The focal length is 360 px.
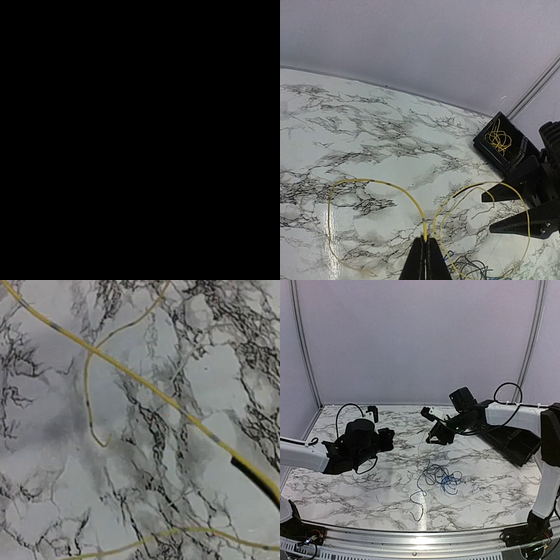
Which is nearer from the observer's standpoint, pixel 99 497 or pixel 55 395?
pixel 99 497

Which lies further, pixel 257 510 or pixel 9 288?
pixel 9 288

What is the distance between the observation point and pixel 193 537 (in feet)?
0.700

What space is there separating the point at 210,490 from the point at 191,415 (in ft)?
0.180

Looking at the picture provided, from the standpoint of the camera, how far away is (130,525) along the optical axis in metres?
0.225

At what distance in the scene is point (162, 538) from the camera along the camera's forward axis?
21.7 centimetres

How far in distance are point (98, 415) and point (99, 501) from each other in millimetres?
64

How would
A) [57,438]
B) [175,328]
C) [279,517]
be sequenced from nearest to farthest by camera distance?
1. [279,517]
2. [57,438]
3. [175,328]

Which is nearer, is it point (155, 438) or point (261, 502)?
point (261, 502)

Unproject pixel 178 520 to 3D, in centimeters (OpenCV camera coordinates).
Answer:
(2.3, 6.3, 22.0)

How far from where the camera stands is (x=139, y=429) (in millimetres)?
253

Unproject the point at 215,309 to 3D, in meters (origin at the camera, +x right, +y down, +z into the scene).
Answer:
(0.060, -0.093, 0.287)

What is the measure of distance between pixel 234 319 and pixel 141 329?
0.247 ft

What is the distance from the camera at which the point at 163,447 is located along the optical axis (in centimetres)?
24.3

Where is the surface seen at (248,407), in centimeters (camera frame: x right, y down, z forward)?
(7.4, -0.9, 24.3)

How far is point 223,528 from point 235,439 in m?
0.060

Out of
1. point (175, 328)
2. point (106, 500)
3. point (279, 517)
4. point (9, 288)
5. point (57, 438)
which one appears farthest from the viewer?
point (9, 288)

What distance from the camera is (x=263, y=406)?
0.240 meters

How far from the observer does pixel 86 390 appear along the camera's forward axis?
0.277 m

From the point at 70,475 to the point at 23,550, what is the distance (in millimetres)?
62

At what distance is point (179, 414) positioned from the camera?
251mm

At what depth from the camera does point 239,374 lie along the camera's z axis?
0.256 metres

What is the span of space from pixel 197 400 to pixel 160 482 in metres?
0.064
